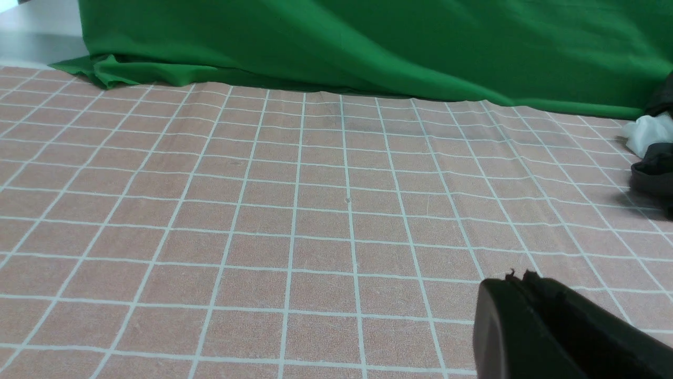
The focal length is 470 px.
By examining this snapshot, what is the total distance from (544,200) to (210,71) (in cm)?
43.2

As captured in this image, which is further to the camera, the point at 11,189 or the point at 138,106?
the point at 138,106

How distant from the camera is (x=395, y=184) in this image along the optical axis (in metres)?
0.460

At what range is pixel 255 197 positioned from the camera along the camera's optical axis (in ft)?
1.366

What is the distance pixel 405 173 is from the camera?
480 millimetres

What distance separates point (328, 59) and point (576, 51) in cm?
32.7

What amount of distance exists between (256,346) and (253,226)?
0.391 ft

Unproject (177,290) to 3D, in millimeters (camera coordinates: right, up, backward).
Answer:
(-107, -63, -315)

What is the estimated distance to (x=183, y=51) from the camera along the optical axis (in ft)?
1.996

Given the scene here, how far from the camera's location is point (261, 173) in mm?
449

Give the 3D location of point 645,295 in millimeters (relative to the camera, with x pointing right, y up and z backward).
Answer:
(231, -75, -359)

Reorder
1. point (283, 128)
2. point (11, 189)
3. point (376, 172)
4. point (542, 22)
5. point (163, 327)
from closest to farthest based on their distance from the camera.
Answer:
1. point (163, 327)
2. point (11, 189)
3. point (376, 172)
4. point (283, 128)
5. point (542, 22)

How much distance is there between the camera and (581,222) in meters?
0.434

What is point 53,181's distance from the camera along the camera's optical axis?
404 mm

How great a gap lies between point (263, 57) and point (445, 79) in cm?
24.4

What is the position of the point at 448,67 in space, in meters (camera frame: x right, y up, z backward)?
(0.147, 0.171, -0.637)

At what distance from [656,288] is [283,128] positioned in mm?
381

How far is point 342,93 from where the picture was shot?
64.5 cm

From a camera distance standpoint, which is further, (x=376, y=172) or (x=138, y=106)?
(x=138, y=106)

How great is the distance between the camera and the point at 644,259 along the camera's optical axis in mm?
398

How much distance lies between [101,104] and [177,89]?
0.093 meters

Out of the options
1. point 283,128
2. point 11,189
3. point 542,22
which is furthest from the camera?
point 542,22

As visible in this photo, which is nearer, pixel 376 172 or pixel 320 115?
pixel 376 172
